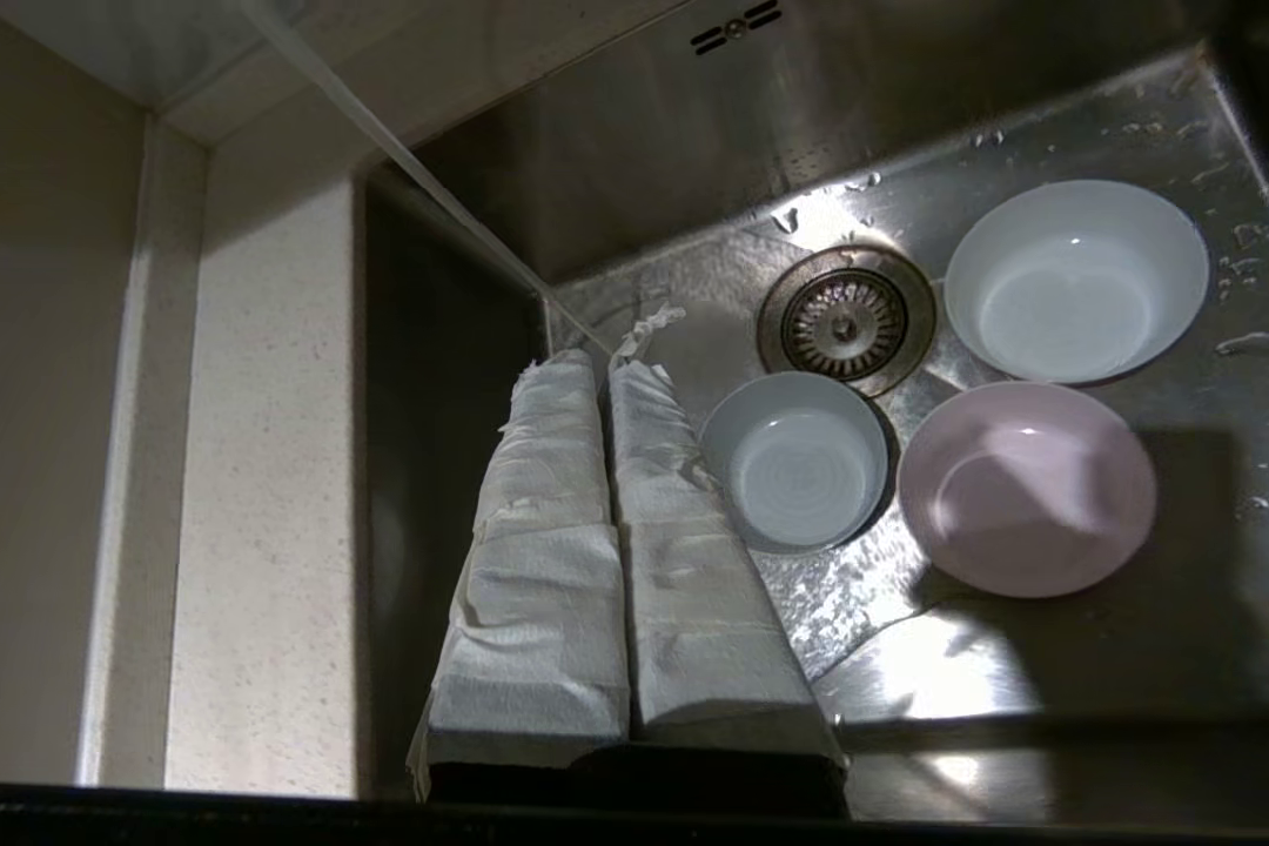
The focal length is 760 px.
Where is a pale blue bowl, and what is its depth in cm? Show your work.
Pixel: (797, 458)
Opposite edges: (763, 376), (843, 541)
Apparent size = sqrt((843 - 763)**2 + (541 - 376)**2) = 183 px
Actual size ~ 11.7 cm
Depth = focal length * actual size / apparent size = 760 * 11.7 / 183 = 48.6 cm
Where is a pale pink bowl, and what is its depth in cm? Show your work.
Pixel: (1028, 488)
Opposite edges: (1026, 382), (1026, 597)
Apparent size = 597 - 382 = 215 px
Actual size ~ 11.9 cm
Depth = focal length * actual size / apparent size = 760 * 11.9 / 215 = 42.1 cm
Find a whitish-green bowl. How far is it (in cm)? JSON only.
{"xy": [1075, 282], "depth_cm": 44.6}
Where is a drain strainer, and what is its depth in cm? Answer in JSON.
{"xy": [846, 320], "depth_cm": 51.9}
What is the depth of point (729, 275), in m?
0.568
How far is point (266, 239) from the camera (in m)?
0.535
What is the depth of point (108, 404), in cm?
50.8
